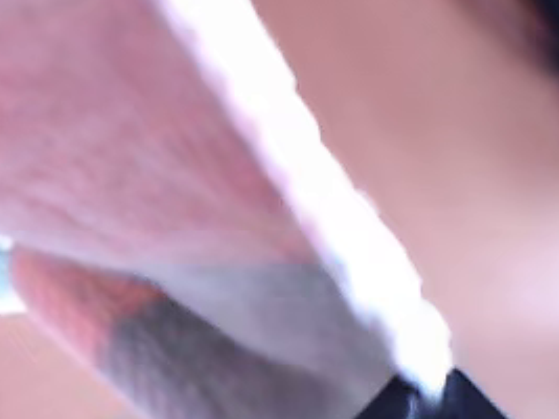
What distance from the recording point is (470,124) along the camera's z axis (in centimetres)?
39.0

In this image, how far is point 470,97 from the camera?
391 mm

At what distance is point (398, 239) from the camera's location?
1.222 ft

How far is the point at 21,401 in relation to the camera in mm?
320

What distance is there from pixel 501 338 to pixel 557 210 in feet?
0.206

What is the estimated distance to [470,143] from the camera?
0.389 metres

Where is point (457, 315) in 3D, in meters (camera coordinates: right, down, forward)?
(0.072, 0.043, 0.377)

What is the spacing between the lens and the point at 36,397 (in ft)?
1.055

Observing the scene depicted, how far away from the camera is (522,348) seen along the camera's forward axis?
38.5cm

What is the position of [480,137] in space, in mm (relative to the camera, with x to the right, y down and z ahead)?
(84, -30, 391)

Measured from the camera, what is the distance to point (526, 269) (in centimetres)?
39.1

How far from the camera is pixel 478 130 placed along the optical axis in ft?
1.281

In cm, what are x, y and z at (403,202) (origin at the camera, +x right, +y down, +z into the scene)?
(4.9, -0.3, 37.5)

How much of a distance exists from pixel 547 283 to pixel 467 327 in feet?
0.145

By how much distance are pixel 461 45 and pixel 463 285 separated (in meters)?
0.101
